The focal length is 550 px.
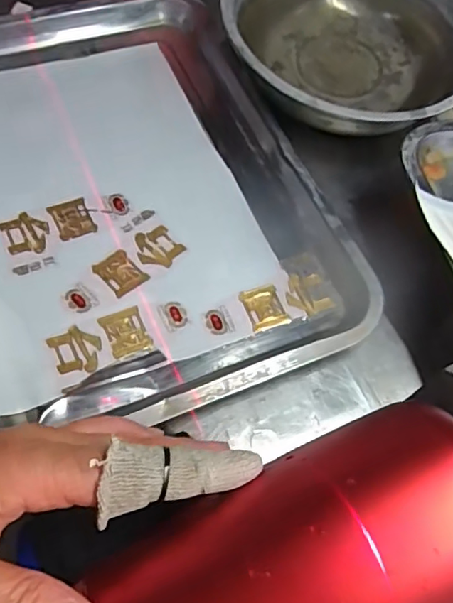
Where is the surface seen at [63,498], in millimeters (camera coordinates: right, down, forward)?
(-59, 72, 195)

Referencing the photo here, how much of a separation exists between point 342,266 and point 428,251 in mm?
64

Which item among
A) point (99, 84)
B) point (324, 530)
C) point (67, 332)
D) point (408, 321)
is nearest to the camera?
point (324, 530)

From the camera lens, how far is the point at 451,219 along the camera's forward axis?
350mm

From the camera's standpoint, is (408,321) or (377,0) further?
(377,0)

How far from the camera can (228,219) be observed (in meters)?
0.398

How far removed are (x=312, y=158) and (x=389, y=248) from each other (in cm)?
10.4

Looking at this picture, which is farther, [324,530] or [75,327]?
[75,327]

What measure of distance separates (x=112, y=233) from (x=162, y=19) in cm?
21.8

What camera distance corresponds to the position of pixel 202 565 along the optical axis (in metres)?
0.194

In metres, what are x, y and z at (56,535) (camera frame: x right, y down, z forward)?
(-0.074, 0.103, 0.233)

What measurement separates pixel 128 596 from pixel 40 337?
186 millimetres

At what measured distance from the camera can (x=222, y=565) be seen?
0.635 feet

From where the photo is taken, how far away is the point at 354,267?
37.6cm

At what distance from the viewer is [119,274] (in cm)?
37.1

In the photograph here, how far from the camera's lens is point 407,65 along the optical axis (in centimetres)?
47.8

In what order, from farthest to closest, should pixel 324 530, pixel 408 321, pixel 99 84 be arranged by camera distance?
pixel 99 84, pixel 408 321, pixel 324 530

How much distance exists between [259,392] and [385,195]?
18.9 centimetres

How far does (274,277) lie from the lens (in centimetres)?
37.9

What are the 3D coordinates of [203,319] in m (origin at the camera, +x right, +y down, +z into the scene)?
(-0.015, 0.013, 0.362)

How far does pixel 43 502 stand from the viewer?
7.61 inches

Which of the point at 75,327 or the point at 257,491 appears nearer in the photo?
the point at 257,491

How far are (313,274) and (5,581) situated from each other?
0.890ft
